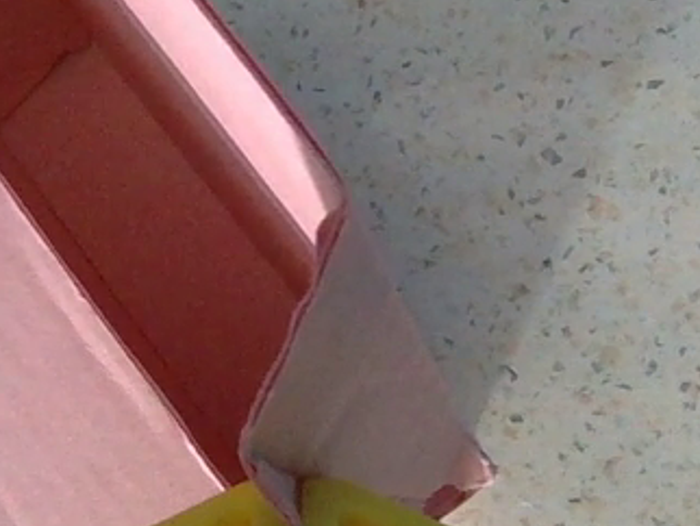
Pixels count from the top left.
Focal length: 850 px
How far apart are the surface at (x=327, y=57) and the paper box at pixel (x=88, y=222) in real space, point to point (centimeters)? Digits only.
7.5
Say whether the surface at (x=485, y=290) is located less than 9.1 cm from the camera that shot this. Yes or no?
No.
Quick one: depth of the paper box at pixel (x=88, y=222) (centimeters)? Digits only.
21.7
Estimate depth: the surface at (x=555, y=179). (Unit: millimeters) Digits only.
204
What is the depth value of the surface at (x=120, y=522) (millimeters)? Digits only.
118
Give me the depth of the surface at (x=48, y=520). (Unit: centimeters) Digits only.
12.0
